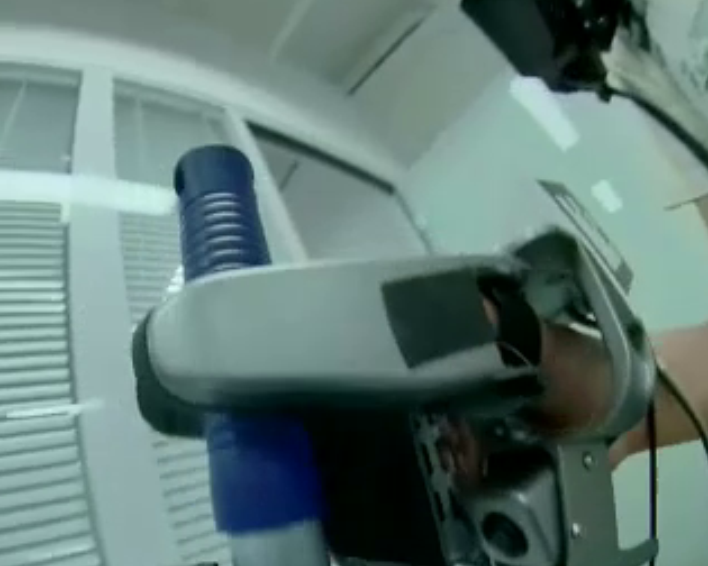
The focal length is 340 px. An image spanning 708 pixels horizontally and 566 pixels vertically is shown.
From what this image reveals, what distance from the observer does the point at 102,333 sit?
40.2 cm

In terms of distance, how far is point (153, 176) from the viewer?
2.316 ft

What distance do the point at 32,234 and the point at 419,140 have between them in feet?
7.712

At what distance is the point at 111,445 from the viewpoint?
1.029 ft

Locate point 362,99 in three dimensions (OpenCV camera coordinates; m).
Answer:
(0.106, -1.457, 2.767)

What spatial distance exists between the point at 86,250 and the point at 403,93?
255.8 centimetres

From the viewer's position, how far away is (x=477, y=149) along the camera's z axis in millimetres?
1556

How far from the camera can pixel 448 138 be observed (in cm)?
165.7

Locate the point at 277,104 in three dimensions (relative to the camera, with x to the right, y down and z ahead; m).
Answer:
(-0.299, -0.794, 1.485)

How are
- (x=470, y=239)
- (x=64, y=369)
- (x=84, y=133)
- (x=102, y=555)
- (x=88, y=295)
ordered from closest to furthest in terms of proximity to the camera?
(x=102, y=555) → (x=64, y=369) → (x=88, y=295) → (x=84, y=133) → (x=470, y=239)

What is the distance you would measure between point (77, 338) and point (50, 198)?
308mm

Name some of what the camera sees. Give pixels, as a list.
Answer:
- blue grip [216, 225]

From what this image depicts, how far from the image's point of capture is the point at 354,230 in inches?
83.54

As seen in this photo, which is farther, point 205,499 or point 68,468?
point 205,499

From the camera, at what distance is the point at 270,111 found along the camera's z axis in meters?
1.387

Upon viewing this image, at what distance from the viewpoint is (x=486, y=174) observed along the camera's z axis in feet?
4.987

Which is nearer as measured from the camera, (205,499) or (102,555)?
(102,555)

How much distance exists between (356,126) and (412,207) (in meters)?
0.645
